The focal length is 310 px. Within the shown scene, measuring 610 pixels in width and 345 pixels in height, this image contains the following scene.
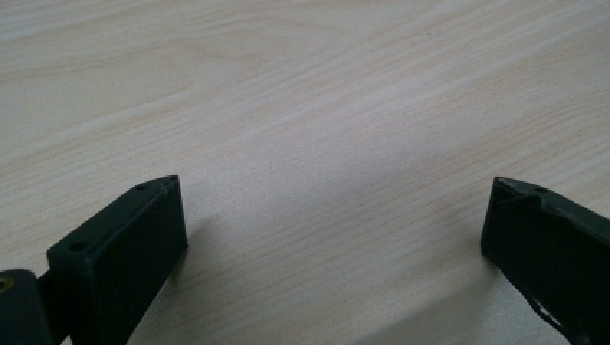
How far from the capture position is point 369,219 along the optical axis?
0.103m

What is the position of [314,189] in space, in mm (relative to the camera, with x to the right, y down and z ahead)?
(3, 6, 108)

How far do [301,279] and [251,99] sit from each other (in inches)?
2.81

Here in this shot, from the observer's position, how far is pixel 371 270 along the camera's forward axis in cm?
9.6

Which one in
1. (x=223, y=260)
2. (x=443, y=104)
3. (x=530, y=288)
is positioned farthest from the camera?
(x=443, y=104)

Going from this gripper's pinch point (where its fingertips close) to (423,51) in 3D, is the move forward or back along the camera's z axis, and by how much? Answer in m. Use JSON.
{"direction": "forward", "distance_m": 0.021}

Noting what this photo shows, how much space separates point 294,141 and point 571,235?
83mm

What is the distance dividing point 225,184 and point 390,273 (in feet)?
0.203

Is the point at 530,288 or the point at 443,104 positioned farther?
the point at 443,104

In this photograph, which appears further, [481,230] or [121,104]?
[121,104]

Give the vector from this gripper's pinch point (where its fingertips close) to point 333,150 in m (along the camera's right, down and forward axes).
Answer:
(0.001, -0.016, 0.001)

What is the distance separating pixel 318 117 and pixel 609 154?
10.6 cm

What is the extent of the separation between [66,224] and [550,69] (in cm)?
19.4

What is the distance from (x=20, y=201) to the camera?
0.353ft

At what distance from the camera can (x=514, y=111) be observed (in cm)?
12.1

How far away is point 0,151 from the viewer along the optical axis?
116mm

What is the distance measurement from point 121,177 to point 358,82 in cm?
9.7

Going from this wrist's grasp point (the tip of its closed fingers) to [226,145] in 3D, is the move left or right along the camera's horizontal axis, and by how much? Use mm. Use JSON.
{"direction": "left", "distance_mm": 39}

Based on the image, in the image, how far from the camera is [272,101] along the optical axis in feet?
0.408

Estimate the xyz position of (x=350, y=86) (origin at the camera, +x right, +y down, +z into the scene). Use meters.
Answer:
(0.018, -0.035, 0.127)

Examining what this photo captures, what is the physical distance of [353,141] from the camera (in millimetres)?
116

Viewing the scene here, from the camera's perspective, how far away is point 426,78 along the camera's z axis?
0.421 feet

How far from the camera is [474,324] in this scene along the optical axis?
0.089 metres

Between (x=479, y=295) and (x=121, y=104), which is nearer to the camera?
(x=479, y=295)

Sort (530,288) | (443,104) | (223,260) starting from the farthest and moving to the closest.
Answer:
1. (443,104)
2. (223,260)
3. (530,288)

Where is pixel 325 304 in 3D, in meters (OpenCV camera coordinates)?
(0.006, 0.039, 0.092)

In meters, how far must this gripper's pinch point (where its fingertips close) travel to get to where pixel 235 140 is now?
0.041
